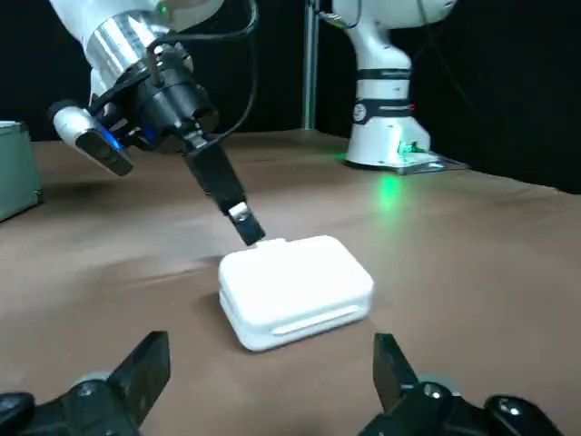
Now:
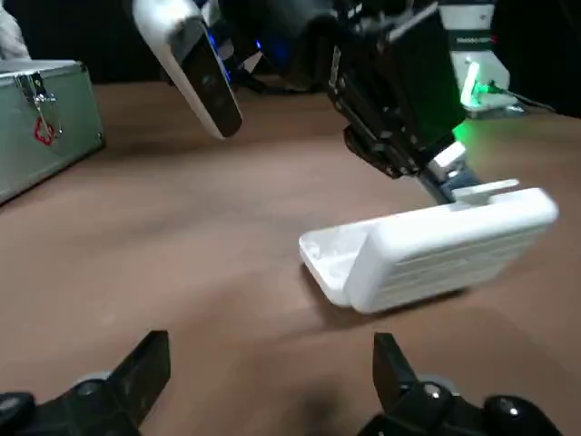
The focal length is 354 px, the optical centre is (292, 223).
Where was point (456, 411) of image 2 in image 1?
on the gripper
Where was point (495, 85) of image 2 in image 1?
[416, 146]
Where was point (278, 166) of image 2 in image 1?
[214, 219]
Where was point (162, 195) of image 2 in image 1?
[96, 249]
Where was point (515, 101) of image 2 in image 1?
[436, 159]
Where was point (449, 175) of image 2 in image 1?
moved
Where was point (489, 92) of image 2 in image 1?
[412, 151]
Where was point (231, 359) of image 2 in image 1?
hidden
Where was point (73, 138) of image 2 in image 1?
[7, 195]
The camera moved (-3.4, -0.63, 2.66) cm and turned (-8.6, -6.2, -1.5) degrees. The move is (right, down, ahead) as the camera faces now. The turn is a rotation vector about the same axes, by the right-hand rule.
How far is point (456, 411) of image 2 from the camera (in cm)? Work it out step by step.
In image 1: it moves with the camera, so can't triangulate
Estimated depth ~ 9.1 cm
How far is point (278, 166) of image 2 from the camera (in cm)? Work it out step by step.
In image 1: (214, 219)
Lens distortion: small
Corrected for the turn = (214, 219) rotated by (8.6, 6.2, 1.5) degrees = (254, 164)
Shift in x = 254 - 278 = -24 px
Pixels from centre = 254 - 292 = -38 px
Depth = (focal length * move right - pixels from centre * move ahead) / shift = (354 * (-3.4) - (-38) * 2.66) / (-24) = (-1203.6 - (-101.08)) / (-24) = -1102.52 / (-24) = 45.9 cm
